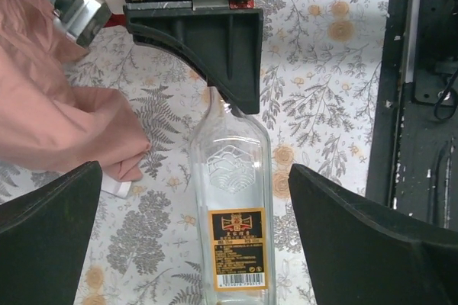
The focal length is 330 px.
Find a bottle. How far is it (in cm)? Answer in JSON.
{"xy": [229, 151], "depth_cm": 26.1}
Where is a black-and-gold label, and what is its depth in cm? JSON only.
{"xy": [238, 235], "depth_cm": 27.3}
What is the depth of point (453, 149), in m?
0.43
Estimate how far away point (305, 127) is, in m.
0.49
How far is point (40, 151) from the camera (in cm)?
30.7
